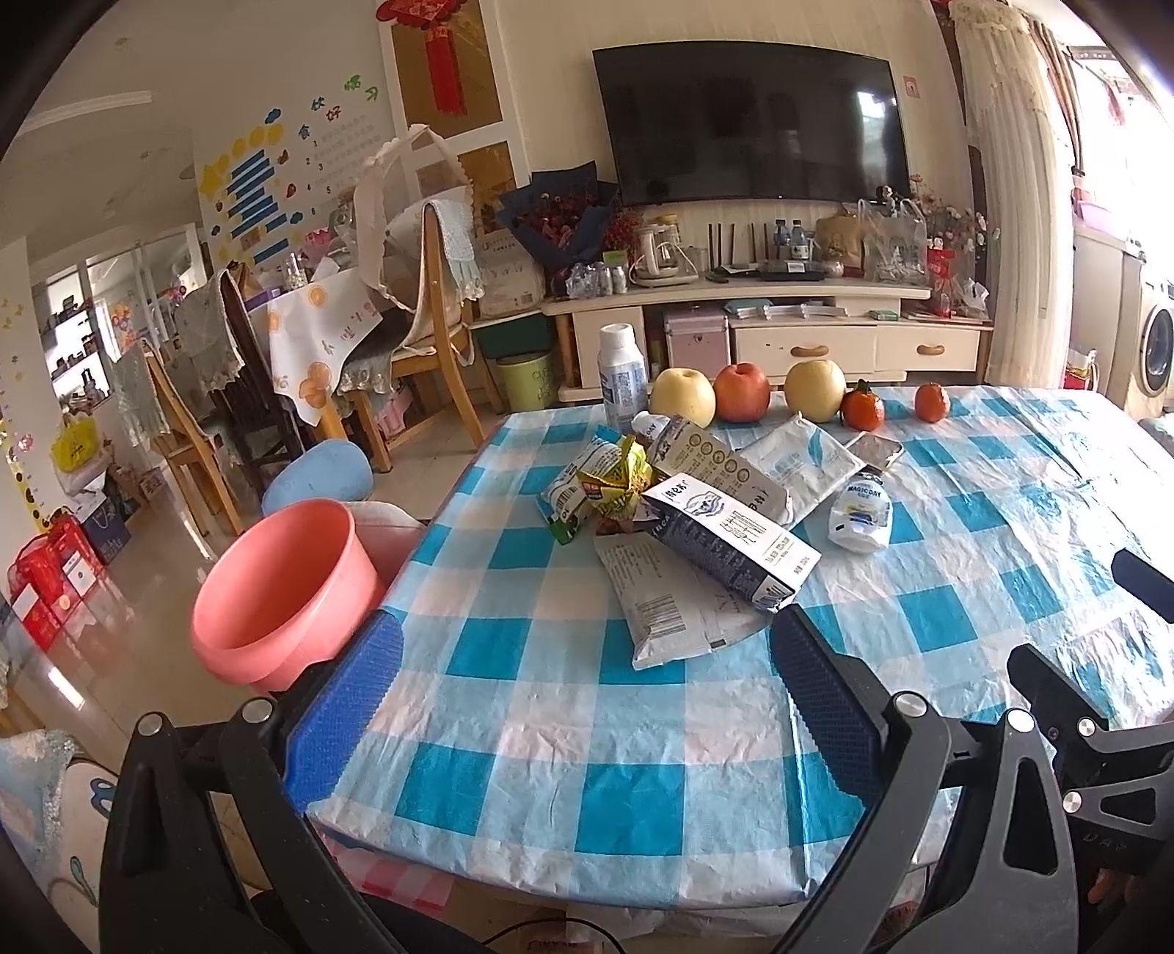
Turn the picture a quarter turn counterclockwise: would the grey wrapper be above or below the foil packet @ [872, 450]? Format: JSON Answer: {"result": "below"}
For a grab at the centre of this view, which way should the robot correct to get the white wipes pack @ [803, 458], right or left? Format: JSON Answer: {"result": "right"}
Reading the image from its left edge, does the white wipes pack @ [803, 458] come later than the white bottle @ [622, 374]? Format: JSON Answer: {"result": "yes"}
